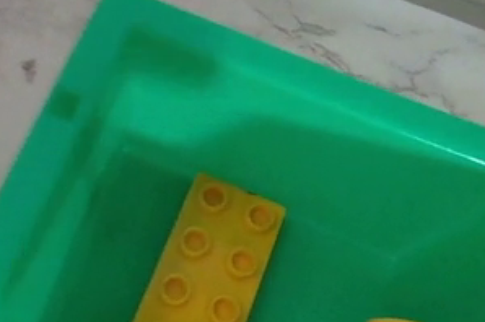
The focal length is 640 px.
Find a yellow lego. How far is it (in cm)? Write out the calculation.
Pixel: (202, 291)
Edges: (159, 261), (253, 299)
Span in the image = sqrt((253 - 159)^2 + (299 - 261)^2) = 101 px
True span ≈ 2.9 cm
Distance = focal length * true span / span in the image = 640 * 2.9 / 101 = 18.4 cm
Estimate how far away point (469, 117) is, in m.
0.241
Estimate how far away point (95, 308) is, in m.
0.202
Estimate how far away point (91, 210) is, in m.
0.207
